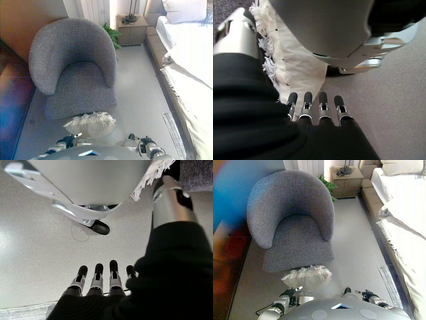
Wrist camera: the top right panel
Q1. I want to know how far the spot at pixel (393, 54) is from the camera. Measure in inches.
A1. Somewhere near 22 in.

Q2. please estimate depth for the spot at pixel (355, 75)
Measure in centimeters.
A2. Estimated at 60 cm.

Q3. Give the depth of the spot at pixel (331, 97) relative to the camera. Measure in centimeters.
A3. Depth: 63 cm.

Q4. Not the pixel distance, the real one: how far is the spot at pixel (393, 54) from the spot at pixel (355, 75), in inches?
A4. About 8 in, straight-line.

